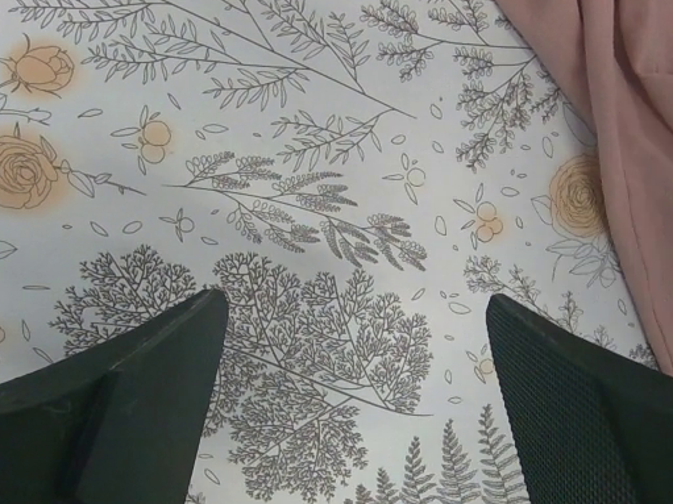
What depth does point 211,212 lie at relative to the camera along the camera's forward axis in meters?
0.21

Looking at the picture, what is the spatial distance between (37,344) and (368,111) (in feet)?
0.52

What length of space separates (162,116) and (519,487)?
23.5cm

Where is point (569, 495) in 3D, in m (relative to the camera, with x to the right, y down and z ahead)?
(0.042, 0.043, 0.090)

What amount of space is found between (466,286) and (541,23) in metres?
0.12

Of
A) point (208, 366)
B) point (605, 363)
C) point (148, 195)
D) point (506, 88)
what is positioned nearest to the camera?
point (605, 363)

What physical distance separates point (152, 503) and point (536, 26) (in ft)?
0.71

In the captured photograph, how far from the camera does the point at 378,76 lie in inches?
8.37

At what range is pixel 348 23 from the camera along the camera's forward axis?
0.21 metres

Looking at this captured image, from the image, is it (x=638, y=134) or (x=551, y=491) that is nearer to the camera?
(x=551, y=491)

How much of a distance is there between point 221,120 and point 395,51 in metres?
0.08

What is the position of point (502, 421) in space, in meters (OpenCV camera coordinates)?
(0.079, 0.081, 0.243)

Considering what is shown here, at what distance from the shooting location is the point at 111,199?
0.20 m

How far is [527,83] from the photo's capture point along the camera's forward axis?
22.5cm

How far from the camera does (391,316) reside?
22.7 cm

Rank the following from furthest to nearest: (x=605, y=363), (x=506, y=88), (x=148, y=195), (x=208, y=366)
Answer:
(x=506, y=88) > (x=148, y=195) > (x=208, y=366) > (x=605, y=363)

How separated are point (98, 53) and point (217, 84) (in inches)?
1.74

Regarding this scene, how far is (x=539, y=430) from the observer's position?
0.10 m

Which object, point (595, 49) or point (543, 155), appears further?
point (543, 155)

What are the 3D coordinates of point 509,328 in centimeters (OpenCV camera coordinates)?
(4.3, 1.9, 12.7)

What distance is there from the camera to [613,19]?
0.20 meters

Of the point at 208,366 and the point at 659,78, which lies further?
the point at 659,78

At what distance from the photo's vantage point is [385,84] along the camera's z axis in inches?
8.41
